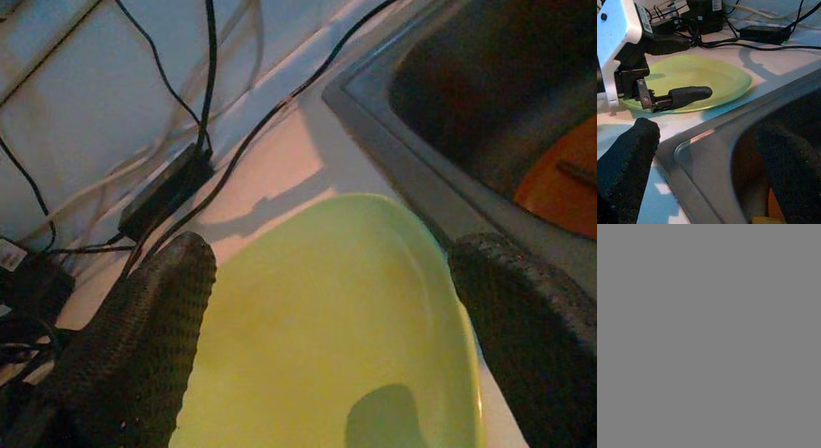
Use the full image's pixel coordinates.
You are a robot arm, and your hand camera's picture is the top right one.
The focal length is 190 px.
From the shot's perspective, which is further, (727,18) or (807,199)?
(727,18)

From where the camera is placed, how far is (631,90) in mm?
192

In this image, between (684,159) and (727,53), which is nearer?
(684,159)

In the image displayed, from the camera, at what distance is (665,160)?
20.0cm

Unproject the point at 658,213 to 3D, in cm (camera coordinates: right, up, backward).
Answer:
(-4.4, -8.8, -15.9)

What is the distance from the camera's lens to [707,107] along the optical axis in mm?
267

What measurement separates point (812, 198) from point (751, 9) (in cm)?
62.7

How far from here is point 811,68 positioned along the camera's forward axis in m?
0.377

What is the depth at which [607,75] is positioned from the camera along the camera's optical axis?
0.518 ft

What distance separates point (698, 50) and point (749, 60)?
162 millimetres

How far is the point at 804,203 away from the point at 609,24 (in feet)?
0.549

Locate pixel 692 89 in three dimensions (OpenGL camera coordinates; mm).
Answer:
(-19, 25, -210)

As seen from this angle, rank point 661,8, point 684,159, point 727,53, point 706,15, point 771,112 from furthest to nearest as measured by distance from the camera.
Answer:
point 661,8
point 706,15
point 727,53
point 771,112
point 684,159

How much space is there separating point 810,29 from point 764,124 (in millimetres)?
479

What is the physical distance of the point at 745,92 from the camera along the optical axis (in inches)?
11.46

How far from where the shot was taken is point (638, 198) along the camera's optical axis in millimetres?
73

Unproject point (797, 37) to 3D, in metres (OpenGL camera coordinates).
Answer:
(0.227, 0.192, -0.495)

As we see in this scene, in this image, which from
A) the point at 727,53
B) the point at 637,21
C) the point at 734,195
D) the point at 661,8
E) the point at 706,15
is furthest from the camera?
the point at 661,8

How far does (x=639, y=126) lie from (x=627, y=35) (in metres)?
0.078

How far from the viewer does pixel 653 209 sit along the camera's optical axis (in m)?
0.162

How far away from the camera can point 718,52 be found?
48.8 cm

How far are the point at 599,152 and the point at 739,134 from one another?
0.175 meters

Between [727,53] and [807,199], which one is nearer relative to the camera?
[807,199]
